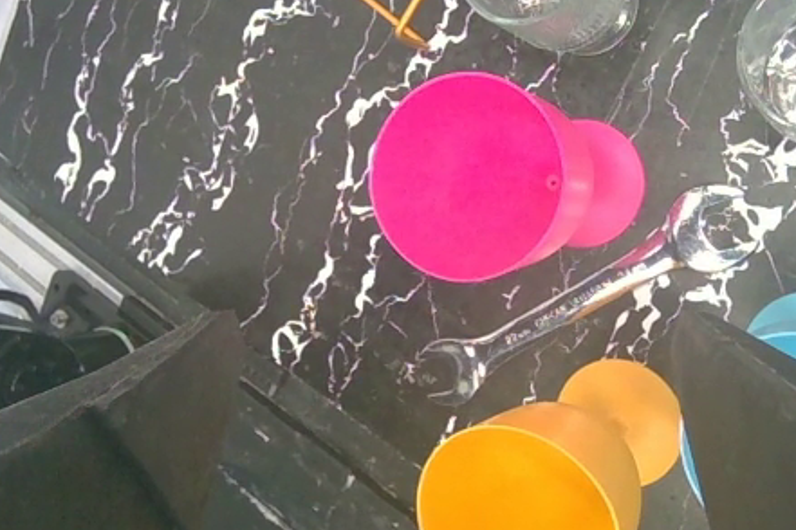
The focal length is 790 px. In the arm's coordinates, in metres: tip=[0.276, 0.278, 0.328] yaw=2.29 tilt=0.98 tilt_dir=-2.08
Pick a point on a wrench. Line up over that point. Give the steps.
Wrench: at (455, 363)
Where the gripper would land: (704, 272)
Error right in the image ≈ -0.152 m
Error up in the image ≈ -0.058 m
Image right, in the arm's axes = (cos(yaw), sin(yaw)) = (cos(2.29), sin(2.29)) = (-0.659, 0.752)
Image up, in the arm's axes = (-sin(yaw), cos(yaw)) = (-0.752, -0.659)
Move = error right × image right + error up × image up = -0.152 × (-0.659, 0.752) + (-0.058) × (-0.752, -0.659) = (0.144, -0.076) m
New position = tip + move = (0.276, 0.278) + (0.144, -0.076) = (0.420, 0.202) m
Distance to move = √(0.144² + (-0.076)²) = 0.163 m
Lined up already (within 0.02 m)? 0.163 ≥ 0.02, so no
